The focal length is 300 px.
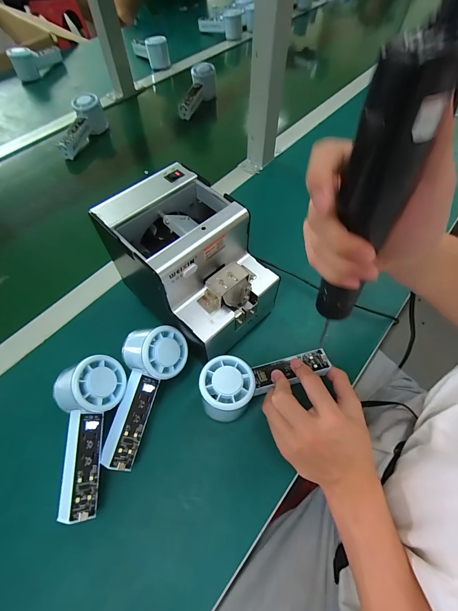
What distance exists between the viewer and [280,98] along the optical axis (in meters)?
1.587

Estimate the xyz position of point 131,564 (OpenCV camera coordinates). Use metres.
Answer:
(-0.091, 0.240, 0.275)

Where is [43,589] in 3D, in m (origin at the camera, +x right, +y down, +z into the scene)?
(-0.168, 0.256, 0.268)

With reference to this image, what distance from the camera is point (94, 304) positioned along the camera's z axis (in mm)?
428

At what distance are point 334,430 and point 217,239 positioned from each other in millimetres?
218

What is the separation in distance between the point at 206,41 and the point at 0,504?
4.264 feet

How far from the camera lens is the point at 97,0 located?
632mm

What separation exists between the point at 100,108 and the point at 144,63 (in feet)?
1.248

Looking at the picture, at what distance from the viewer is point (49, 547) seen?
0.944 feet

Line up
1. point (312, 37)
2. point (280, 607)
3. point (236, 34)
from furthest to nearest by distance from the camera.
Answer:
point (312, 37)
point (236, 34)
point (280, 607)

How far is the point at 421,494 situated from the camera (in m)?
0.269

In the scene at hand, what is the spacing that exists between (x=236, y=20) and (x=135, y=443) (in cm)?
116.4

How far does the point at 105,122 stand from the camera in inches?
26.78

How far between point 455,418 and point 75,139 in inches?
30.46

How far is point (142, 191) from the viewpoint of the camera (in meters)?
0.328

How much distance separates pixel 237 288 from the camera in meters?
0.326

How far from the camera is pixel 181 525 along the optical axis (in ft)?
0.956

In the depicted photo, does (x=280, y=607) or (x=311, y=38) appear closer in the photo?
(x=280, y=607)

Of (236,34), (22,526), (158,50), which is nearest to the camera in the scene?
(22,526)

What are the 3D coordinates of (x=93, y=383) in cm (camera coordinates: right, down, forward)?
(-14.0, 8.1, 30.6)

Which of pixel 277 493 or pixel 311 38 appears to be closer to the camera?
pixel 277 493

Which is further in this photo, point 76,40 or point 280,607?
point 76,40

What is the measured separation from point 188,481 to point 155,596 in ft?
0.301
